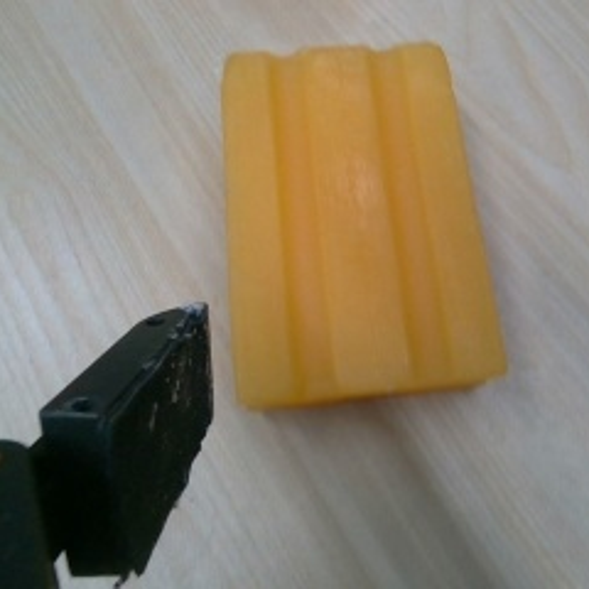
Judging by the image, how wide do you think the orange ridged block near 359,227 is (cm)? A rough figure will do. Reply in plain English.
Width-wise, the orange ridged block near 359,227 comes in at 7 centimeters.

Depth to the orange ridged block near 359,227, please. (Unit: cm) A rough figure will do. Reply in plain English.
Along the camera's viewing axis, the orange ridged block near 359,227 is 15 centimeters out.

